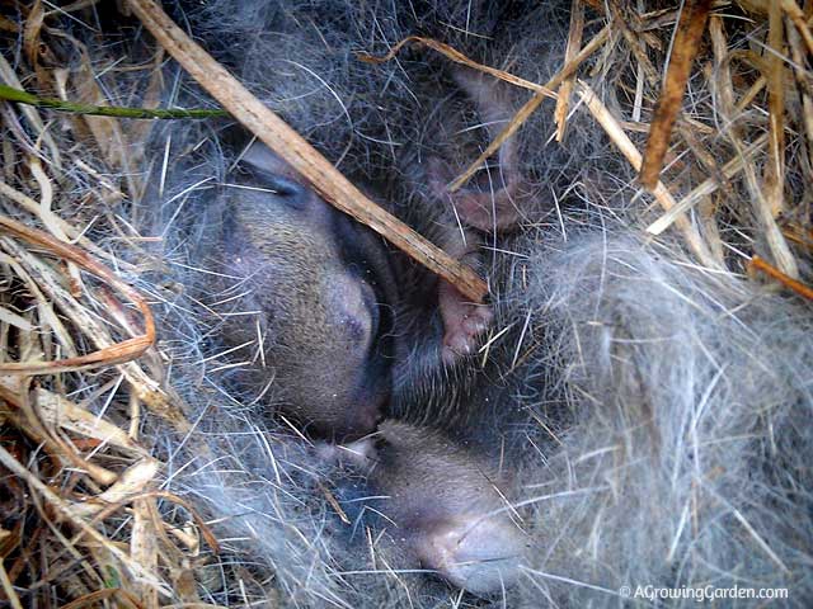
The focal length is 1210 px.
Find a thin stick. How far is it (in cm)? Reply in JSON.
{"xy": [637, 164], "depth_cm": 18.7}
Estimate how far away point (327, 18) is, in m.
0.210
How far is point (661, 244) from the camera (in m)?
0.186
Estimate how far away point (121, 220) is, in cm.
19.8
